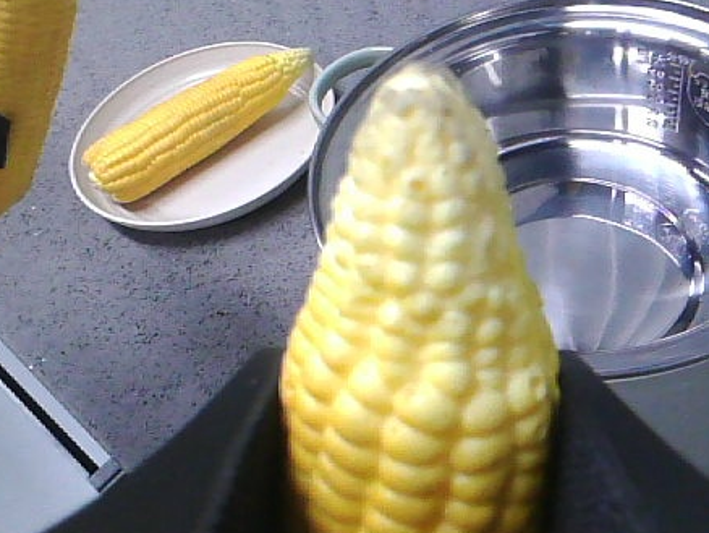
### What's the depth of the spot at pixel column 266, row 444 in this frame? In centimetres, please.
9.7cm

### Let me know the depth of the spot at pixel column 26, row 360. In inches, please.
20.2in

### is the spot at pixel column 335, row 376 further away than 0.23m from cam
nope

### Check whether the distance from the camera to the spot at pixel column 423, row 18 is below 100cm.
yep

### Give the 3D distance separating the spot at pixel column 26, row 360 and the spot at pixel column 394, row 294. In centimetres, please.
47.4cm

